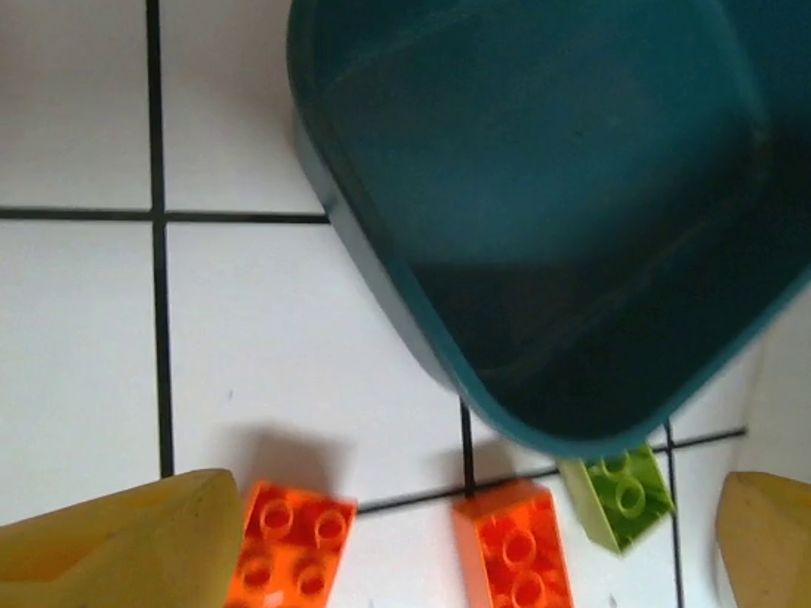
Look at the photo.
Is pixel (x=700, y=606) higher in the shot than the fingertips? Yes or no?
No
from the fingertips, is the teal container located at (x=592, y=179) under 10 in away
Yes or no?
Yes
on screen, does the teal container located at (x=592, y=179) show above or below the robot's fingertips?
Above
